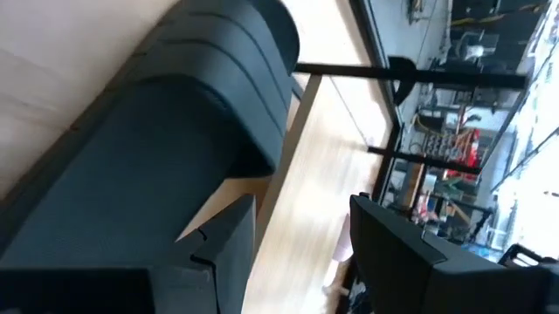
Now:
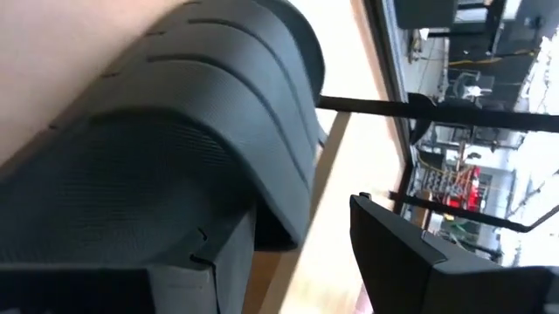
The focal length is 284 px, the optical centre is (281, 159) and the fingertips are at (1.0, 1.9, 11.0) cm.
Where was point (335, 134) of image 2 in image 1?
[310, 94]
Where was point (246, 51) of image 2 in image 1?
[231, 35]
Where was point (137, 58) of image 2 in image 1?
[158, 42]
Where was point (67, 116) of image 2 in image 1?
[116, 83]
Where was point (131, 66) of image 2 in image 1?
[153, 47]
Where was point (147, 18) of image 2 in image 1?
[158, 10]
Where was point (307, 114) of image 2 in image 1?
[280, 77]
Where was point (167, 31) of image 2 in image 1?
[176, 21]
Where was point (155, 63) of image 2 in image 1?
[172, 45]
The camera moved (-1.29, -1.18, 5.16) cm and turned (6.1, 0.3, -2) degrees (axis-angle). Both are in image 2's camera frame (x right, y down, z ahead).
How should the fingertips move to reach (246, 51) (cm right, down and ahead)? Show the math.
Same point in image 1: (231, 35)
Lens distortion: small, but there's too little parallax to triangulate reliably
Estimated depth ≈ 9.6 cm
Right of the camera = (x - centre x) · depth / focal length = (246 - 281) · 9.6 / 284 = -1.2 cm
Down from the camera = (y - centre y) · depth / focal length = (51 - 159) · 9.6 / 284 = -3.7 cm
From the fingertips = (right, down, depth) - fingertips = (-1.2, -3.7, 9.6) - (1.0, 1.9, 11.0) = (-2.2, -5.6, -1.4) cm
If I closed now, would that point be between the fingertips? no
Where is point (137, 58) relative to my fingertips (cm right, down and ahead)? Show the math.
Same point in image 1: (158, 42)
Lens distortion: small
With the camera's turn undone = (158, 42) rotated by (-6.1, -0.3, 2) degrees = (164, 72)
Disparity in x = 164 - 137 = 27 px
Pixels from centre = 164 - 281 = -117 px
Depth = (focal length · move right - pixels from centre · move ahead) / disparity = (284 · (-1.29) - (-117) · 5.16) / 27 = (-366.36 - (-603.72)) / 27 = 237.36 / 27 = 8.8 cm
Right of the camera = (x - centre x) · depth / focal length = (137 - 281) · 8.8 / 284 = -4.5 cm
Down from the camera = (y - centre y) · depth / focal length = (58 - 159) · 8.8 / 284 = -3.1 cm
From the fingertips = (right, down, depth) - fingertips = (-4.5, -3.1, 8.8) - (1.0, 1.9, 11.0) = (-5.5, -5.0, -2.2) cm
If I closed now, would that point be between the fingertips? no
